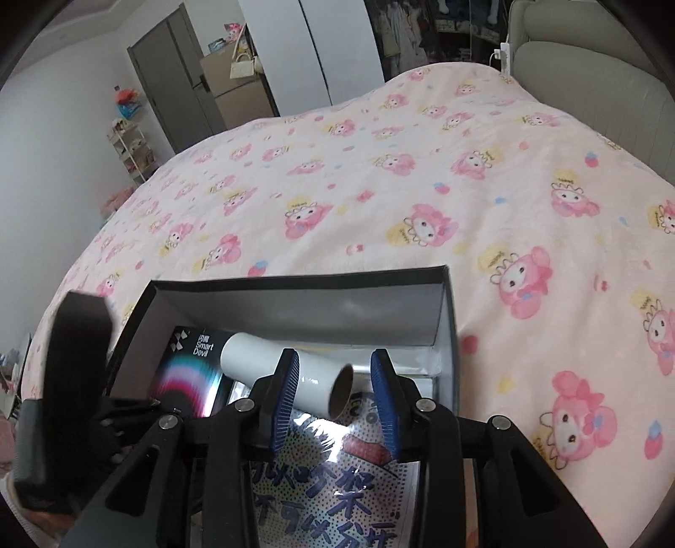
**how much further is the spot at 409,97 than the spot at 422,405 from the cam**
It's 541 mm farther away.

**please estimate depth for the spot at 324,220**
The spot at 324,220 sits about 377 mm away.

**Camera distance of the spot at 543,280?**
Close to 196 mm.

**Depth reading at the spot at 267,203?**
I'd estimate 456 mm.

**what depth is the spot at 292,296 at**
Roughly 203 mm from the viewpoint.

